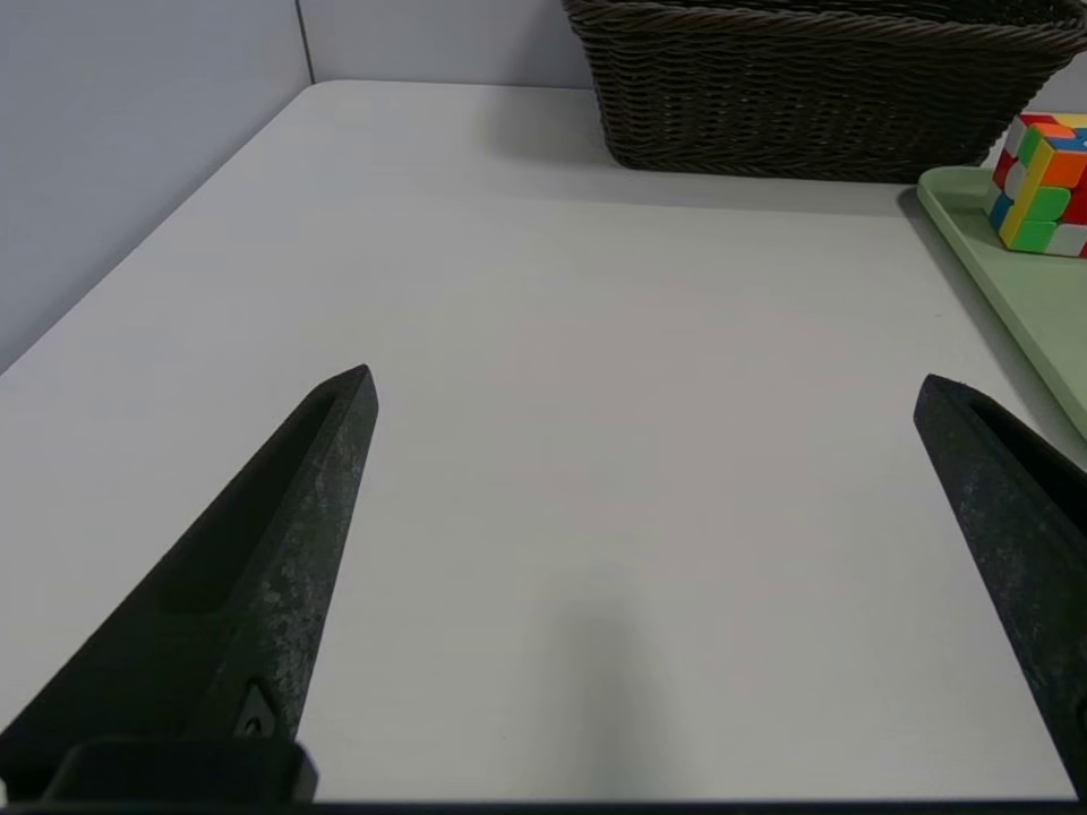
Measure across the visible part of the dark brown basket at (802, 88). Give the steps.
Real size ≈ 24.5 cm
Edges: (597, 91), (1036, 91)
Size in the image = 1036 - 597 = 439 px
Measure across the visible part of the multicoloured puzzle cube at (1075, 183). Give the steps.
Real size ≈ 7.2 cm
Edges: (1068, 254), (1083, 116)
Size in the image = sqrt((1083 - 1068)^2 + (254 - 116)^2) = 139 px
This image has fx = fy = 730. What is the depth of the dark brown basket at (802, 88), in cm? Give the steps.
Distance from the camera = focal length * real size / size in the image = 730 * 24.5 / 439 = 40.7 cm
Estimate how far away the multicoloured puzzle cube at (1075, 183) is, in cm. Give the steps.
Distance from the camera = focal length * real size / size in the image = 730 * 7.2 / 139 = 37.8 cm
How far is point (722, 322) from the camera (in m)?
0.34
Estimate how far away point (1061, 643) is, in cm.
8.6
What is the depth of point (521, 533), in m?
0.24
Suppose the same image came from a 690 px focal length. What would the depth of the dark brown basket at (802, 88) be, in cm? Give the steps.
Distance from the camera = focal length * real size / size in the image = 690 * 24.5 / 439 = 38.5 cm
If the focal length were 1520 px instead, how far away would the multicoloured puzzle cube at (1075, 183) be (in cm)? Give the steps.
Distance from the camera = focal length * real size / size in the image = 1520 * 7.2 / 139 = 78.7 cm
